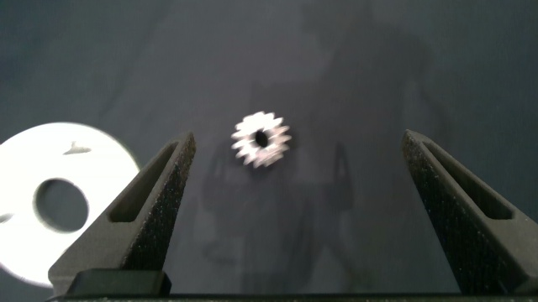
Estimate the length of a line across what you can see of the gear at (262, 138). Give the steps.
Physical size ≈ 4.6 cm
Opposite edges: (239, 149), (288, 127)
Size in the image = √((288 − 239)² + (149 − 127)²) = 54 px
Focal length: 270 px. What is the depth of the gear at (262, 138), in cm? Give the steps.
Depth = focal length × physical size / size in the image = 270 × 4.6 / 54 = 23.0 cm
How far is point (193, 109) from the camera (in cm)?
23.8
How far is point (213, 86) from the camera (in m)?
0.237
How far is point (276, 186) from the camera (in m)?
0.243
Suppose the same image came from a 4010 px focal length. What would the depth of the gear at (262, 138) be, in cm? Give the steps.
Depth = focal length × physical size / size in the image = 4010 × 4.6 / 54 = 341.6 cm
